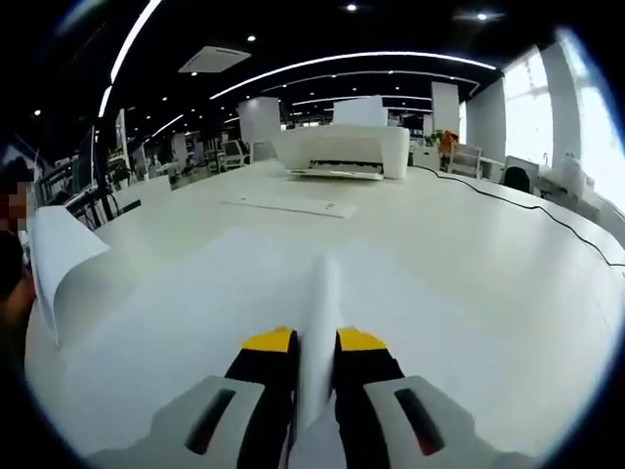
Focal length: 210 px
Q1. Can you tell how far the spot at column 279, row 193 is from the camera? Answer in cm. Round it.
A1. 47

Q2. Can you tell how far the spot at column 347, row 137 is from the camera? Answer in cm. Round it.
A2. 53

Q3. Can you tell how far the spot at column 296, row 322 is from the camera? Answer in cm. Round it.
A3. 14

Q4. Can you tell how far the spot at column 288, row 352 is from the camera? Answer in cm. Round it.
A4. 8

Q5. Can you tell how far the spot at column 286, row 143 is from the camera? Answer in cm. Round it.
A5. 61

